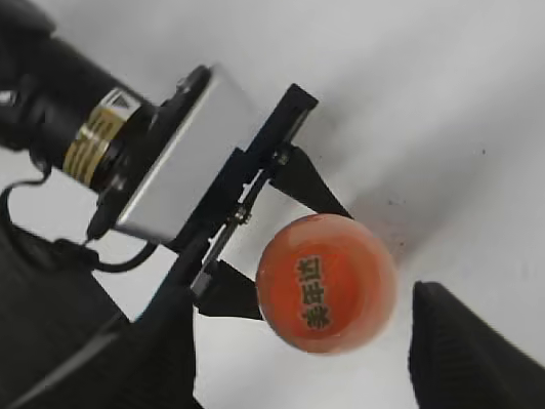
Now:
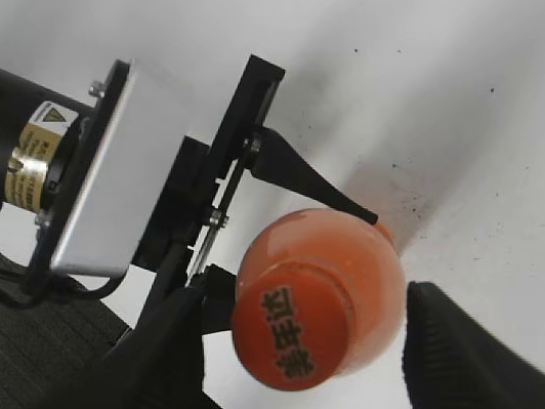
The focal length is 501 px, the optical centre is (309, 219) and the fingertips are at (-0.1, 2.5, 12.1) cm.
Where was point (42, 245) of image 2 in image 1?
[112, 203]
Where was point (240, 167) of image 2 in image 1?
[264, 176]
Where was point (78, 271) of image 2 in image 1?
[138, 231]
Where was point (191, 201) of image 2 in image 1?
[228, 194]
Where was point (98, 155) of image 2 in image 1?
[174, 136]
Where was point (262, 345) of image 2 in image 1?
[292, 300]
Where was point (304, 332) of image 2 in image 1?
[326, 293]
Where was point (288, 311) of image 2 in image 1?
[317, 275]
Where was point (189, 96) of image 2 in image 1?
[250, 105]
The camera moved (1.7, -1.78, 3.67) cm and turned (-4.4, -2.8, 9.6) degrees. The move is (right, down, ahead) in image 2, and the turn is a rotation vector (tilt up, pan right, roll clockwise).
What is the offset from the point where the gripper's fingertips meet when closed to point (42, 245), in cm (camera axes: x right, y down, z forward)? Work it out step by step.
In image 1: (112, 203)
Lens distortion: small
With the camera's turn undone = (112, 203) rotated by (4.4, 2.8, -9.6) degrees = (136, 196)
Shift in x = 136 − 42 = 94 px
Pixels from centre = 136 − 309 = -173 px
Depth = (focal length × move right − pixels from centre × move ahead) ÷ shift = (501 × 1.7 − (-173) × 3.67) ÷ 94 = (851.7 − (-634.91)) ÷ 94 = 1486.61 ÷ 94 = 15.8 cm
Right of the camera = (x − centre x) × depth ÷ focal length = (42 − 309) × 15.8 ÷ 501 = -8.4 cm
Down from the camera = (y − centre y) × depth ÷ focal length = (245 − 219) × 15.8 ÷ 501 = 0.8 cm
From the fingertips = (right, down, depth) − fingertips = (-8.4, 0.8, 15.8) − (-0.1, 2.5, 12.1) = (-8.3, -1.7, 3.7) cm
Between the fingers? no
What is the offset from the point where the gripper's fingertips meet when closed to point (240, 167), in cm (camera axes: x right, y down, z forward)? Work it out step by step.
In image 1: (264, 176)
Lens distortion: small
With the camera's turn undone = (264, 176) rotated by (4.4, 2.8, -9.6) degrees = (278, 143)
Shift in x = 278 − 240 = 38 px
Pixels from centre = 278 − 309 = -31 px
Depth = (focal length × move right − pixels from centre × move ahead) ÷ shift = (501 × 1.7 − (-31) × 3.67) ÷ 38 = (851.7 − (-113.77)) ÷ 38 = 965.47 ÷ 38 = 25.4 cm
Right of the camera = (x − centre x) × depth ÷ focal length = (240 − 309) × 25.4 ÷ 501 = -3.5 cm
Down from the camera = (y − centre y) × depth ÷ focal length = (167 − 219) × 25.4 ÷ 501 = -2.6 cm
From the fingertips = (right, down, depth) − fingertips = (-3.5, -2.6, 25.4) − (-0.1, 2.5, 12.1) = (-3.4, -5.1, 13.3) cm
Between the fingers? no
